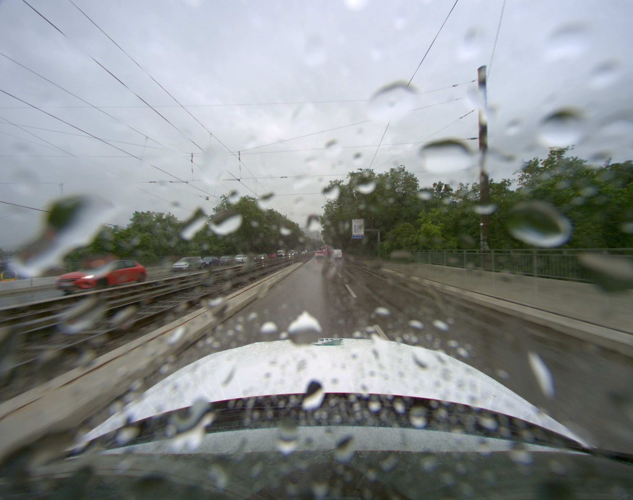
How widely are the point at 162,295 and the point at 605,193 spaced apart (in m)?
30.8

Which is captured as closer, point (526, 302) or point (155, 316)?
point (155, 316)

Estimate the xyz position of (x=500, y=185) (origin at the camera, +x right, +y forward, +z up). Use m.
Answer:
(21.50, 28.37, 7.42)

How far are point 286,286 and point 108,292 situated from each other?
266 inches

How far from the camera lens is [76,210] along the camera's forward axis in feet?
118

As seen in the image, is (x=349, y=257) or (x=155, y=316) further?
(x=349, y=257)

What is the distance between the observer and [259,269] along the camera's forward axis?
755 inches

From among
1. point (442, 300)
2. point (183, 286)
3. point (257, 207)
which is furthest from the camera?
point (257, 207)

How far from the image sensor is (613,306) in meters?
5.08

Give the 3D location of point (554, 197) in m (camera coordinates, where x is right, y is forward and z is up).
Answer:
(19.42, 19.67, 4.23)

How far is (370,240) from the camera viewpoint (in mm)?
40940

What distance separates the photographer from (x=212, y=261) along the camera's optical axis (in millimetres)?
31320

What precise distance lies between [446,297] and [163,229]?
81.5 metres

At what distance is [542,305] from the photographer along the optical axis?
5306 mm

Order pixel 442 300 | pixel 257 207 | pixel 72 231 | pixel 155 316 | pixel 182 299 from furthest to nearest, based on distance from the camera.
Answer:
pixel 257 207 > pixel 72 231 > pixel 182 299 > pixel 442 300 > pixel 155 316

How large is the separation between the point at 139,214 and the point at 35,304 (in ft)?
252

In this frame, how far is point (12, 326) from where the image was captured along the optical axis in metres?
4.63

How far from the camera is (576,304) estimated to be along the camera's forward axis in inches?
209

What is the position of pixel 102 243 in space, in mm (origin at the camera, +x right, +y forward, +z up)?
(-25963, 28196, 569)

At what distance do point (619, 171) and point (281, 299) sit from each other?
129ft

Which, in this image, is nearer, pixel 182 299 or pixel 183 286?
pixel 182 299

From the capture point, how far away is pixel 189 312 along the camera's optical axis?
5.65 m

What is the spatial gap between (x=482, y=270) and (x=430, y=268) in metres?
6.57
